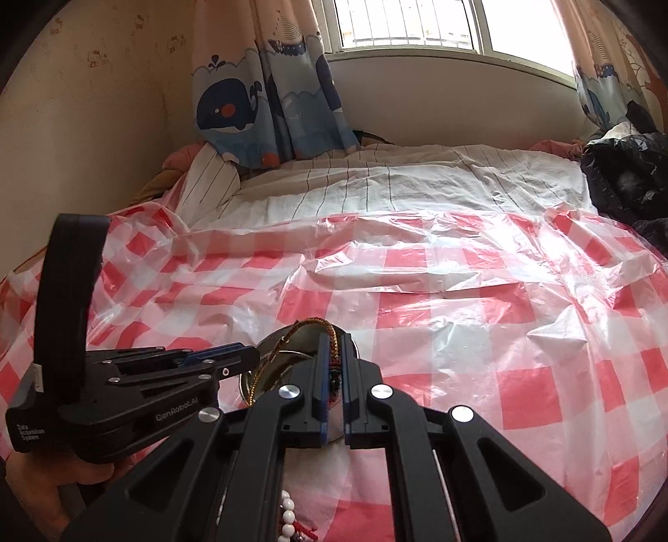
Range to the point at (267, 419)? 6.3cm
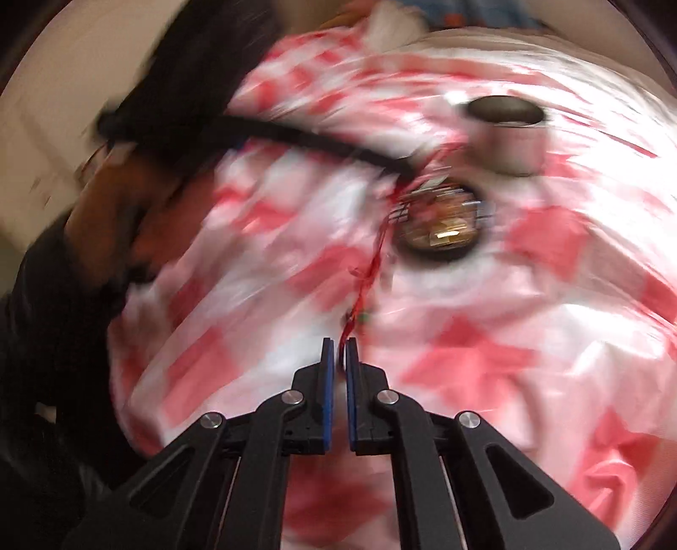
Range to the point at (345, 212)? 21.2cm
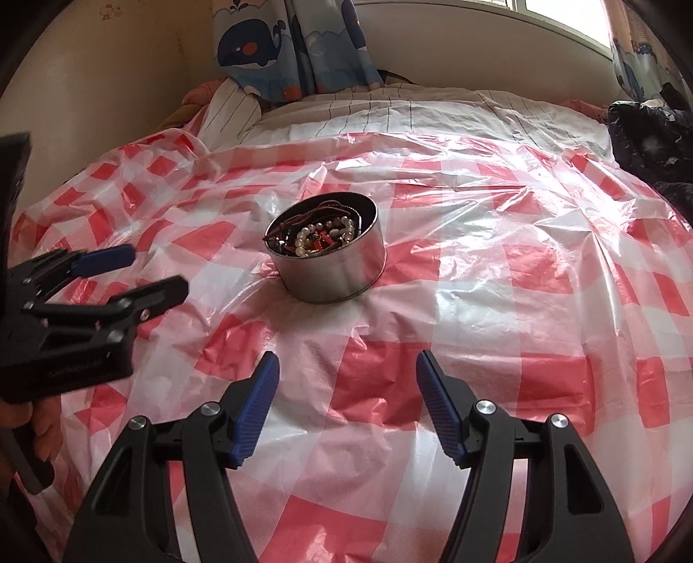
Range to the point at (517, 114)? 47.0cm
